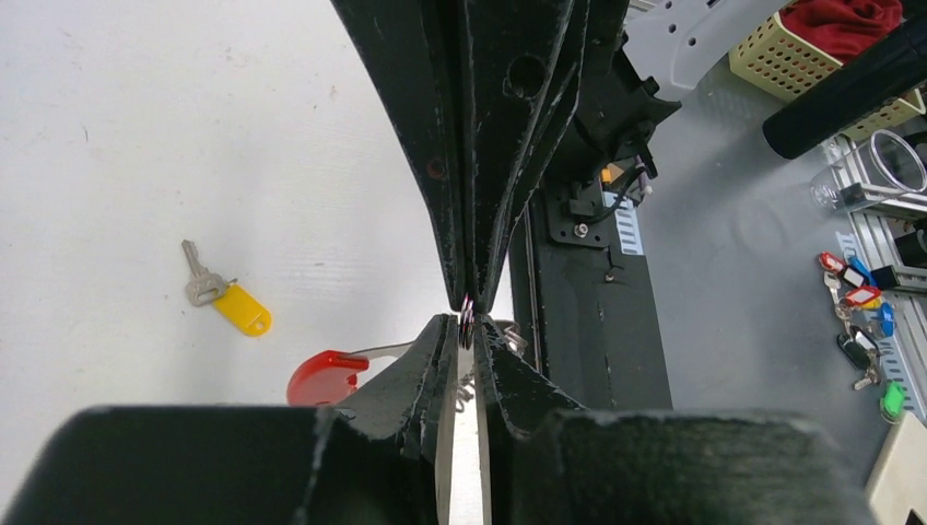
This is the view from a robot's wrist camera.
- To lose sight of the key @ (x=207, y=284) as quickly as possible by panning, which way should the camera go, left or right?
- Right.
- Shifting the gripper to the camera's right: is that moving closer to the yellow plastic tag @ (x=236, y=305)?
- No.
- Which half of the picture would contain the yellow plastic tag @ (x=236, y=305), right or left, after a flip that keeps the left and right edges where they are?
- Left.
